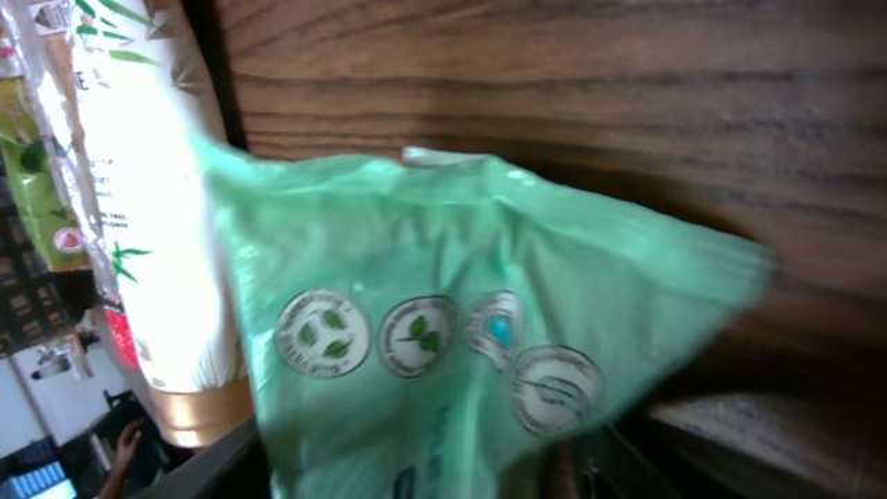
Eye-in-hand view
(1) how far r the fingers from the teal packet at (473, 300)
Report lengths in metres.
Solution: 0.032 metres
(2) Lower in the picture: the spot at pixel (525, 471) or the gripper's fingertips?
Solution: the spot at pixel (525, 471)
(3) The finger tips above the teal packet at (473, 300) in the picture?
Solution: no
